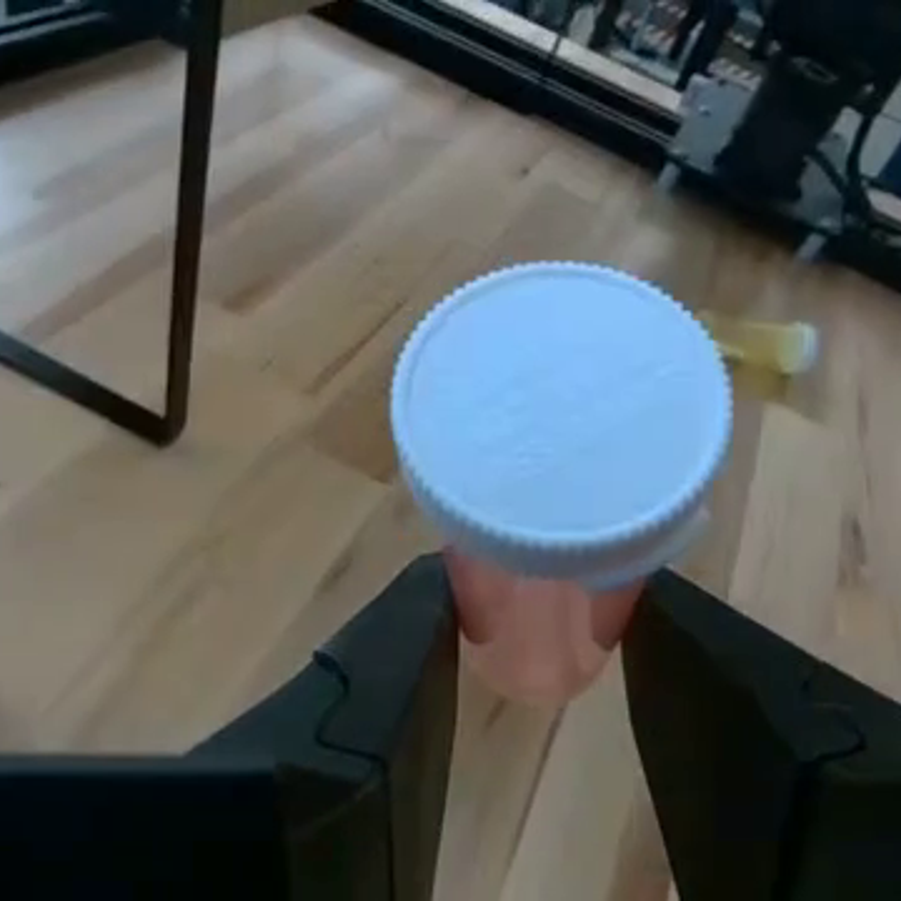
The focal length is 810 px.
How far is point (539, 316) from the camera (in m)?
0.070
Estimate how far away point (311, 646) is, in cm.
23.6
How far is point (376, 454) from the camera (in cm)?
29.6
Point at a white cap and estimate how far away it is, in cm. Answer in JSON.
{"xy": [559, 391], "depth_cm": 6.6}
